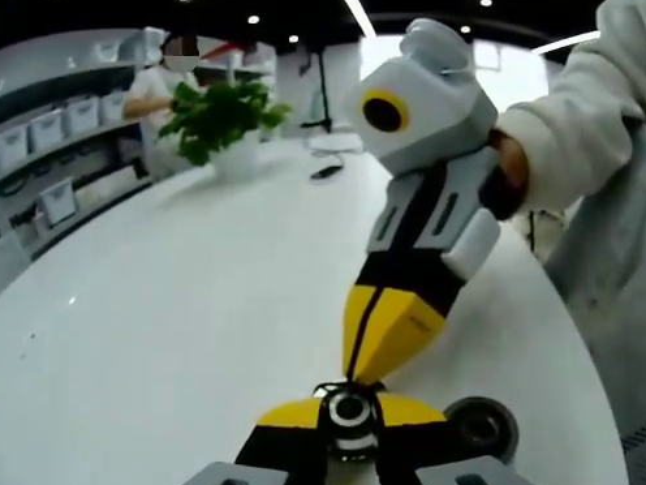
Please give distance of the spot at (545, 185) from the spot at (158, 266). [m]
0.419 m.
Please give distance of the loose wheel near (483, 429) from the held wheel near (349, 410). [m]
0.064 m.
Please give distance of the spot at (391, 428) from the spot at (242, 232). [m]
0.333 m.
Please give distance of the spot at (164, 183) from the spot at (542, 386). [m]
1.284 m.
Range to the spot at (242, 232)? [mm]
371 mm.
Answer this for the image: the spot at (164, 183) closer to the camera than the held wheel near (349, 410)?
No.
